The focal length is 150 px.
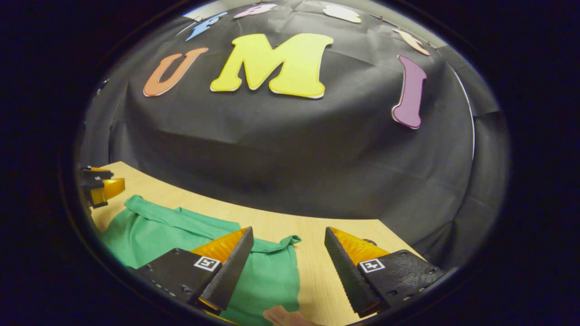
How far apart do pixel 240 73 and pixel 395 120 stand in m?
0.473

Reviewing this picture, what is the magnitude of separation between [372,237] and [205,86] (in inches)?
27.63

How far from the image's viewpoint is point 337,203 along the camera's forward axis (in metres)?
0.407

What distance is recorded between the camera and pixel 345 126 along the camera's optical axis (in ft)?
1.110

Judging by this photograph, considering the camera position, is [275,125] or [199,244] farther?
[275,125]

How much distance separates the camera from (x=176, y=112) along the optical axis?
1.064 feet

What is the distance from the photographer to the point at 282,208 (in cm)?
41.6

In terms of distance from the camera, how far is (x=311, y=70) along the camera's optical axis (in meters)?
0.306

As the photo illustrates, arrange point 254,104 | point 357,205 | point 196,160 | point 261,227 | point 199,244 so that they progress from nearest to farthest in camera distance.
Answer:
point 199,244 < point 261,227 < point 254,104 < point 196,160 < point 357,205

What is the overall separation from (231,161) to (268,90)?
23.7cm

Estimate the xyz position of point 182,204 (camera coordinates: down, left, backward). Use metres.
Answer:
(0.111, 0.287, -0.294)

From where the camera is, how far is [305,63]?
302 mm

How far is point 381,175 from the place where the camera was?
37.4 centimetres

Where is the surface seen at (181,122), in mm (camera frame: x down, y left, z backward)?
(-157, 336, -332)

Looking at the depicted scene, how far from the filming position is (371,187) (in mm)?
387

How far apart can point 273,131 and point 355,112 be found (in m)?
0.217

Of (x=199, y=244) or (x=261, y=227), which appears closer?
(x=199, y=244)

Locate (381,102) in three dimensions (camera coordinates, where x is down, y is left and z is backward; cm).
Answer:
(-20.4, -24.9, -30.8)

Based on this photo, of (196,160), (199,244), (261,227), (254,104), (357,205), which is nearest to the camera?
(199,244)

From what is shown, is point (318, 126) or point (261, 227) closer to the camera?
point (261, 227)

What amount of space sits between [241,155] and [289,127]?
150mm

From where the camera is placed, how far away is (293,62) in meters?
0.303

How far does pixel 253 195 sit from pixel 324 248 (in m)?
0.254
